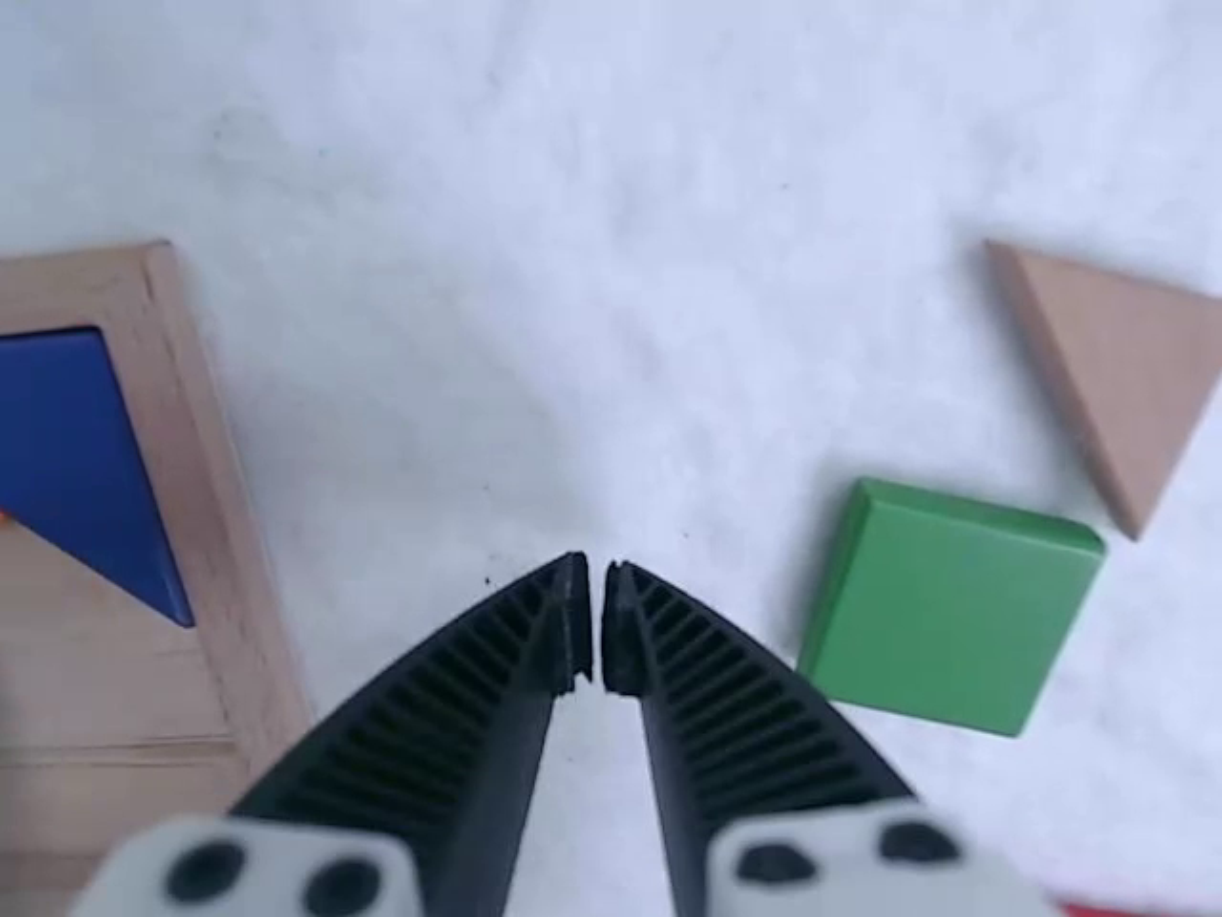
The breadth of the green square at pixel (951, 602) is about 3.6 cm.
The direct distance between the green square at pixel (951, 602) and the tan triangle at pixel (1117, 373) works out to 3.9 cm.
